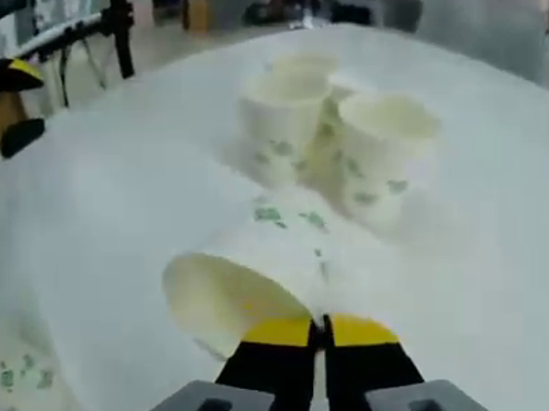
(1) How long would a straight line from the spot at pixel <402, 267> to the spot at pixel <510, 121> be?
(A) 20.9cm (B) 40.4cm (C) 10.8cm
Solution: B
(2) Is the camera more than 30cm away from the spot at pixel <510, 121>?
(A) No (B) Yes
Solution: B
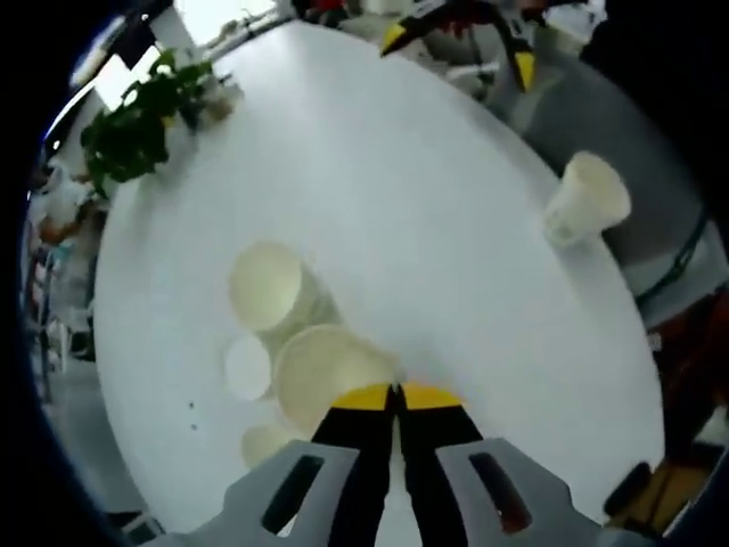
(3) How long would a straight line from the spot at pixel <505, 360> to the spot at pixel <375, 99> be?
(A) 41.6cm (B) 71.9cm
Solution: A
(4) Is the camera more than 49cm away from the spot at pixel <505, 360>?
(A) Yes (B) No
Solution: B
